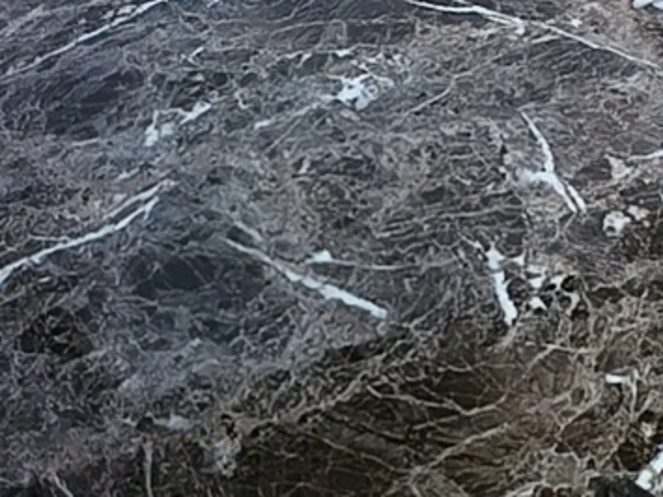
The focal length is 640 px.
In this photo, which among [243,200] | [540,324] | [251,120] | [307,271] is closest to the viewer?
[540,324]

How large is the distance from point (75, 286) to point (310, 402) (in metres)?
0.128

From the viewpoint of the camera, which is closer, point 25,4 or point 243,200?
point 243,200

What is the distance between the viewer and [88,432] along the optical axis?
25.2 cm

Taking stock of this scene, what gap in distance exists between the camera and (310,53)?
1.231 feet

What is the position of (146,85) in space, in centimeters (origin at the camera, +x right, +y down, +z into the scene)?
(-11.3, -9.9, 37.1)

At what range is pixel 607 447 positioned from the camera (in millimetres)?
234

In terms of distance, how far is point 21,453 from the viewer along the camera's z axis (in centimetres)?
24.7

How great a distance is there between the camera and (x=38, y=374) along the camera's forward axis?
0.268m

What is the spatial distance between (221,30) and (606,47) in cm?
24.9

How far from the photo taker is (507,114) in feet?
1.106

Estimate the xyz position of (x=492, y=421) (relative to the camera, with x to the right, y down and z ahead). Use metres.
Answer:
(0.064, 0.070, 0.246)

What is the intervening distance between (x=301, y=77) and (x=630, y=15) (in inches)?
9.02

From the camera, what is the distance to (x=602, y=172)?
31.0cm

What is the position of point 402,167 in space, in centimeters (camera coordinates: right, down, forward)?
(3.6, -4.1, 32.1)

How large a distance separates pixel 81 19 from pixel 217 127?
171 millimetres

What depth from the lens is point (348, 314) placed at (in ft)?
0.909

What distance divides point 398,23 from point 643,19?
0.560 ft

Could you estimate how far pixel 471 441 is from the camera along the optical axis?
242 mm

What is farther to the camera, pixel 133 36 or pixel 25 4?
pixel 25 4

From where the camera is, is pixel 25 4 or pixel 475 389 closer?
pixel 475 389

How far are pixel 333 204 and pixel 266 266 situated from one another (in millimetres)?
46

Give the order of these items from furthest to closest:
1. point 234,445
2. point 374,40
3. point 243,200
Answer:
point 374,40
point 243,200
point 234,445
